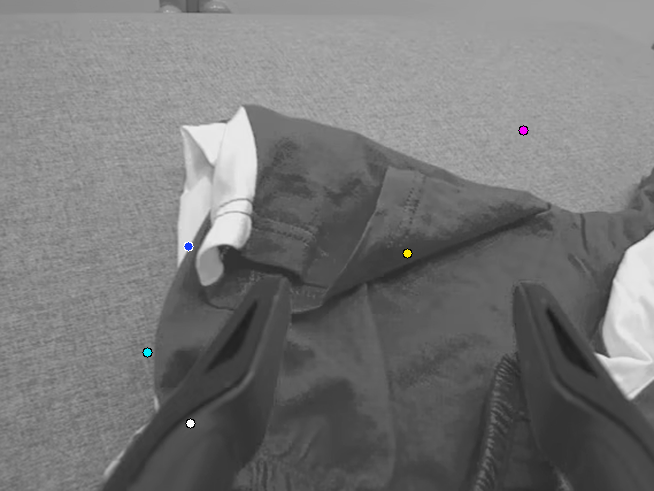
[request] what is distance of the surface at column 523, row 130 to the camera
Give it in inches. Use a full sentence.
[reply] From the lens, the surface at column 523, row 130 is about 14.0 inches away.
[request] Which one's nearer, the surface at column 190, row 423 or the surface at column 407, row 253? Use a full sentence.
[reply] Weighing the surface at column 190, row 423 against the surface at column 407, row 253 for camera distance, the nearer is the surface at column 190, row 423.
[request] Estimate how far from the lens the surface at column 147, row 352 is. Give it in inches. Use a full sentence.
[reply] The surface at column 147, row 352 appears at a camera distance of 7.8 inches.
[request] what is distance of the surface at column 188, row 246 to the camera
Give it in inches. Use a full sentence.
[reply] The scene depth at the surface at column 188, row 246 is 8.6 inches.
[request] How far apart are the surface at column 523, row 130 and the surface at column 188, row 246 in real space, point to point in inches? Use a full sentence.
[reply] In the real scene, the surface at column 523, row 130 and the surface at column 188, row 246 are separated by 9.4 inches, point to point.
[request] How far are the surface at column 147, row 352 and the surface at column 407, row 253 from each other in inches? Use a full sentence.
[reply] From the surface at column 147, row 352 to the surface at column 407, row 253 it is 4.1 inches.
